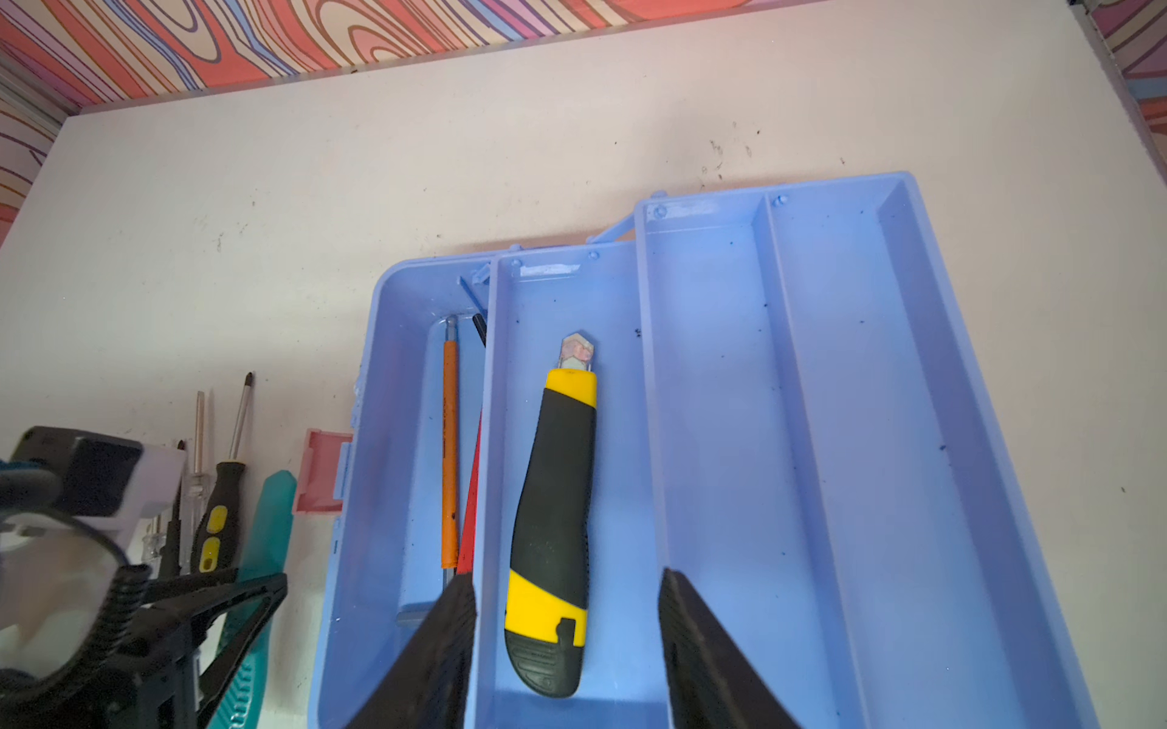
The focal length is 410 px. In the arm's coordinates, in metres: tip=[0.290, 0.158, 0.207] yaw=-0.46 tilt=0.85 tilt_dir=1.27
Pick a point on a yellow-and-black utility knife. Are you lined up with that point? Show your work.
Yellow-and-black utility knife: at (544, 626)
Going straight down, the gripper lands at: (598, 560)
Gap right in the image ≈ -0.023 m
Gap up in the image ≈ -0.025 m
Image right, in the arm's axes = (cos(yaw), sin(yaw)) = (cos(-0.46), sin(-0.46)) = (0.896, -0.444)
Image up, in the arm's axes = (-sin(yaw), cos(yaw)) = (0.444, 0.896)
Move = gap right * image right + gap up * image up = -0.023 * (0.896, -0.444) + (-0.025) * (0.444, 0.896) = (-0.032, -0.012) m
Target = tip + move = (0.290, 0.158) + (-0.032, -0.012) = (0.258, 0.146) m
Length of the move = sqrt((-0.032)^2 + (-0.012)^2) = 0.034 m
Lined up (within 0.02 m)? 0.034 >= 0.02, so no
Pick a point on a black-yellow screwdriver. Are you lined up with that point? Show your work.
Black-yellow screwdriver: at (216, 537)
Going straight down, the gripper lands at: (598, 560)
Gap right in the image ≈ -0.285 m
Gap up in the image ≈ 0.010 m
Image right, in the arm's axes = (cos(yaw), sin(yaw)) = (cos(-0.46), sin(-0.46)) = (0.896, -0.444)
Image up, in the arm's axes = (-sin(yaw), cos(yaw)) = (0.444, 0.896)
Move = gap right * image right + gap up * image up = -0.285 * (0.896, -0.444) + 0.010 * (0.444, 0.896) = (-0.251, 0.135) m
Target = tip + move = (0.290, 0.158) + (-0.251, 0.135) = (0.039, 0.293) m
Length of the move = sqrt((-0.251)^2 + 0.135^2) = 0.285 m
Lined up (within 0.02 m)? 0.285 >= 0.02, so no
